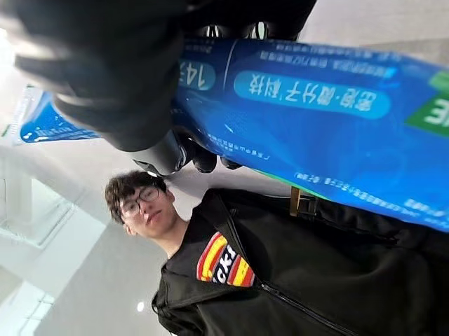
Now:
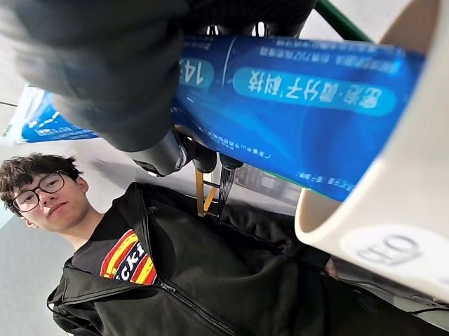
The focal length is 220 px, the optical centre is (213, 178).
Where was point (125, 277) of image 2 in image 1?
[222, 279]
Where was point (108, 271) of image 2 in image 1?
[204, 274]
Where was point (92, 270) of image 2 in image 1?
[189, 274]
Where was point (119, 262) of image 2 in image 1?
[213, 264]
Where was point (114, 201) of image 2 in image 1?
[194, 209]
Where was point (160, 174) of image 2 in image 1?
on the gripper
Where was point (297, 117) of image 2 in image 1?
moved
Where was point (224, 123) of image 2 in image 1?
moved
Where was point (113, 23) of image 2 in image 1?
on the gripper
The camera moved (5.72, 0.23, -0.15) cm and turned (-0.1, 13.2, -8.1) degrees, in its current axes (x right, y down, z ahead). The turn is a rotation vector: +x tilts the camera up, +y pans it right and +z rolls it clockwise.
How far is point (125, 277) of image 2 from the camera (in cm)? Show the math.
Match in image 1: (222, 279)
Lens distortion: small
With the camera's turn undone = (222, 279) rotated by (0.1, -13.2, 8.1) degrees = (156, 278)
Disparity in x = 156 - 125 = 31 px
Pixels from centre = 156 - 213 = -57 px
Depth = (focal length · move right - pixels from centre · move ahead) / disparity = (220 · 5.72 - (-57) · (-0.15)) / 31 = (1258.4 - 8.55) / 31 = 1249.85 / 31 = 40.3 cm
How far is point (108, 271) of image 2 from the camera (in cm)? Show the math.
Match in image 1: (204, 274)
Lens distortion: small
With the camera's turn undone = (204, 274) rotated by (0.1, -13.2, 8.1) degrees = (138, 272)
Disparity in x = 138 - 108 = 30 px
Pixels from centre = 138 - 213 = -75 px
Depth = (focal length · move right - pixels from centre · move ahead) / disparity = (220 · 5.72 - (-75) · (-0.15)) / 30 = (1258.4 - 11.25) / 30 = 1247.15 / 30 = 41.6 cm
